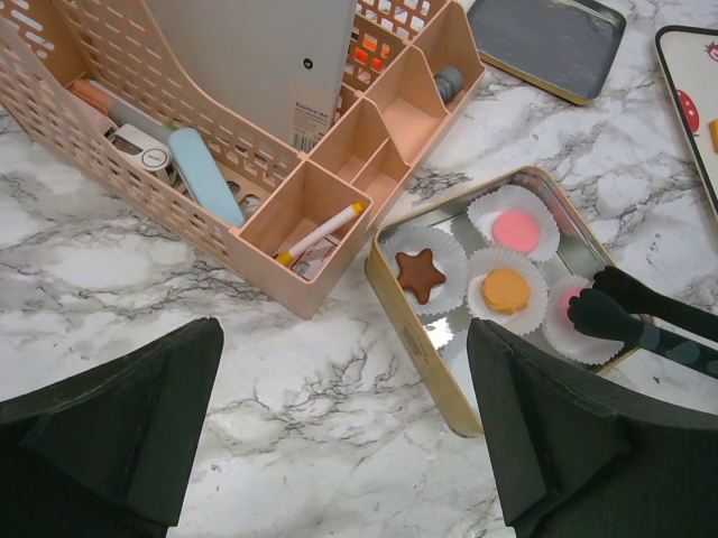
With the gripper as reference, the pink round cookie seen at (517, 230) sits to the right.
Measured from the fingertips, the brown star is 0.244 m away.
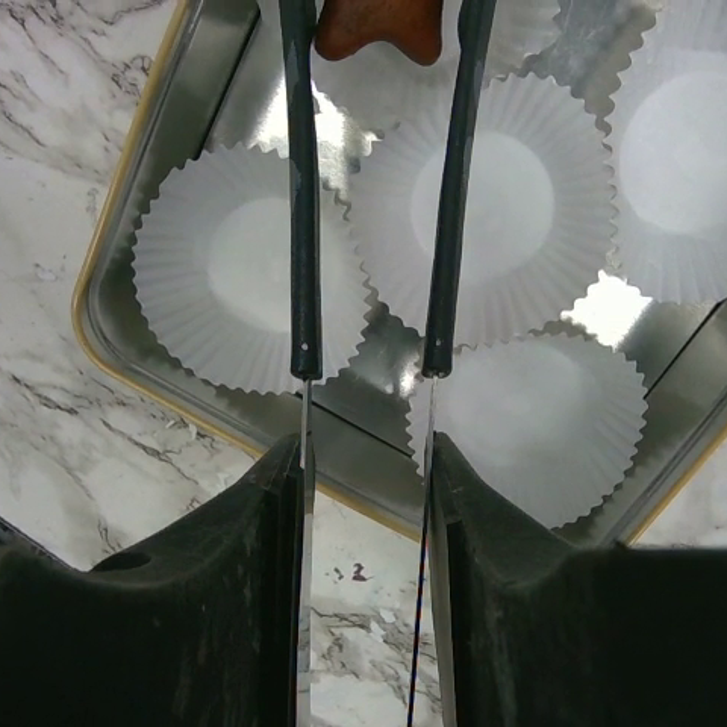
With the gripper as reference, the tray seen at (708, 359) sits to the right.
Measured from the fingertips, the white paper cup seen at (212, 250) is 0.105 m away.
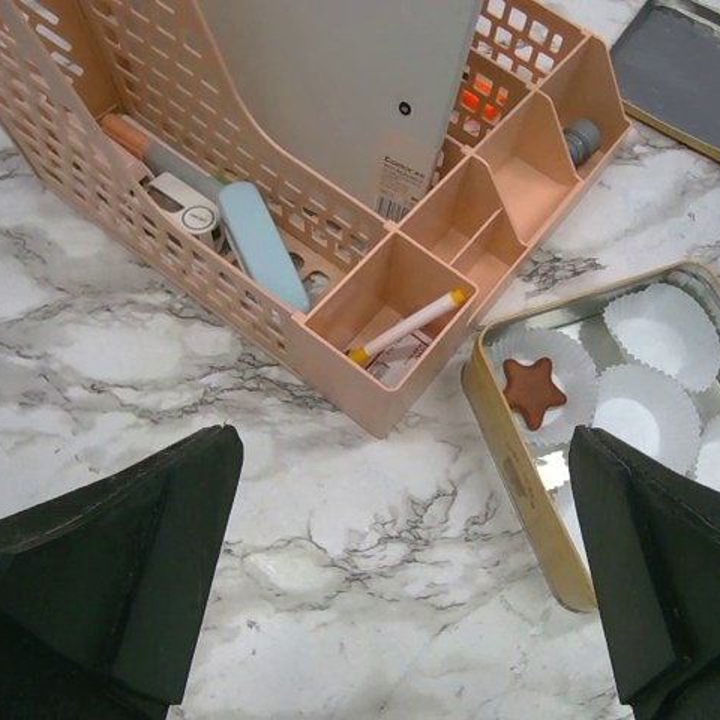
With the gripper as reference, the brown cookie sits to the right.
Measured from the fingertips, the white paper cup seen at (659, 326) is 0.341 m away.
